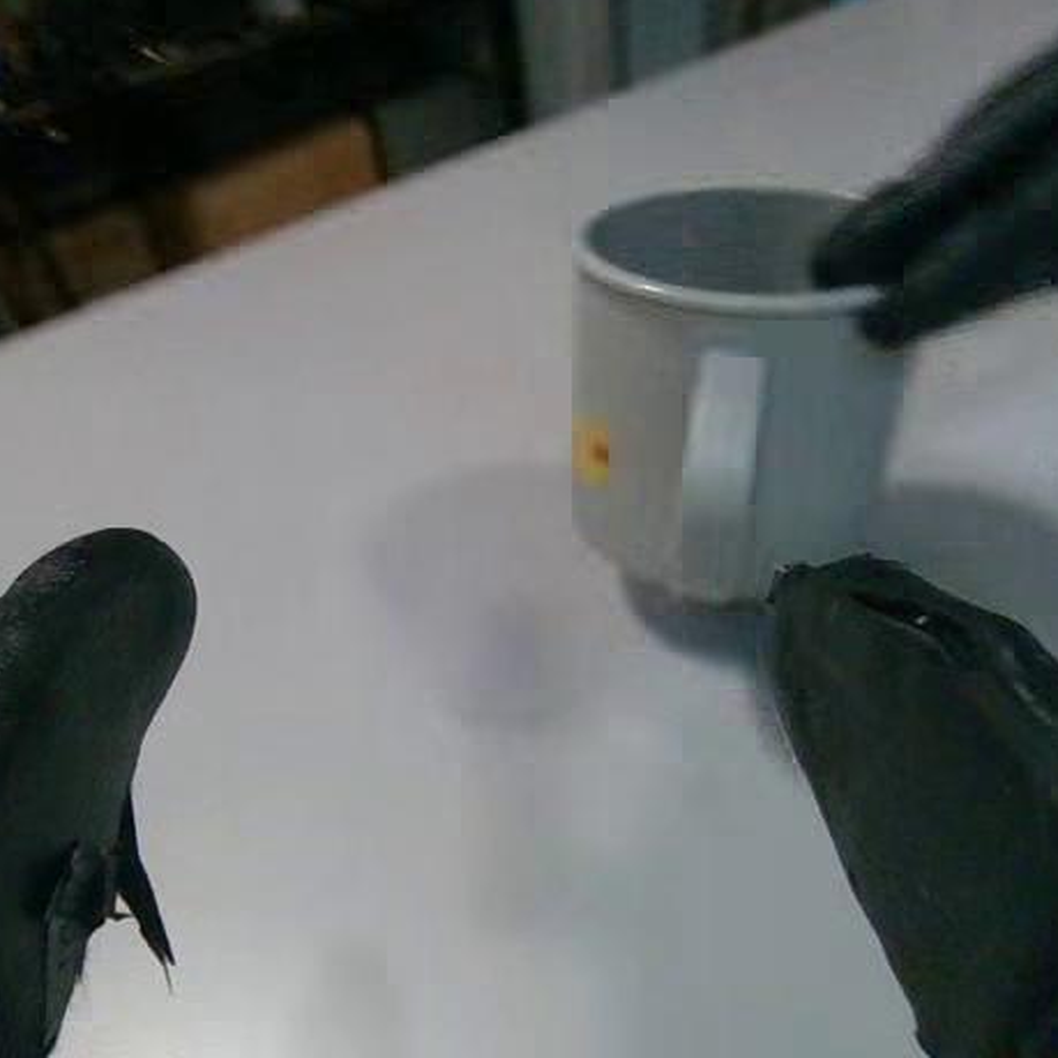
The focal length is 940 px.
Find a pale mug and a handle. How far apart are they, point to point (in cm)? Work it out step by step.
Pale mug: pixel (738, 406), depth ≈ 19.1 cm
Handle: pixel (718, 482), depth ≈ 19.0 cm
Difference across the image ≈ 1.6 cm
Depth difference = 19.1 − 19.0 = 0.1 cm
Straight-line distance = √(difference across the image² + depth difference²) = √(1.6² + 0.1²) = 1.6 cm
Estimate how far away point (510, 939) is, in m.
0.191
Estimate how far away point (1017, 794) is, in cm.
6.5
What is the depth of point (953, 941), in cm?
7.2
